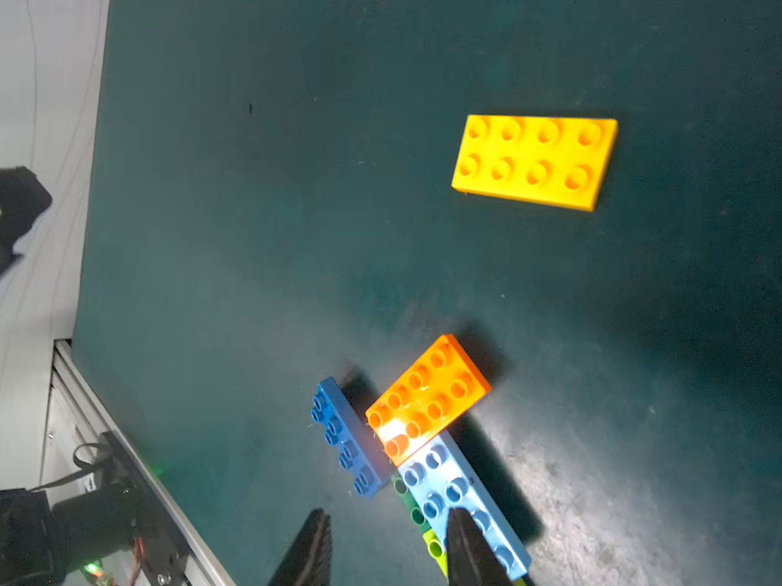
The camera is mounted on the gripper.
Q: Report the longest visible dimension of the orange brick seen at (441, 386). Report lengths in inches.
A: 2.5 inches.
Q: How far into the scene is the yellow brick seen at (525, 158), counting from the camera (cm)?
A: 16.6 centimetres.
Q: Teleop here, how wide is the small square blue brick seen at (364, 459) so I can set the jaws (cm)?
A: 2.3 centimetres.
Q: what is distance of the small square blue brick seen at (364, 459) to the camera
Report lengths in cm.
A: 20.2 centimetres.
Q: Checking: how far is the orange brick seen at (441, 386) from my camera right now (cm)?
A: 18.1 centimetres.
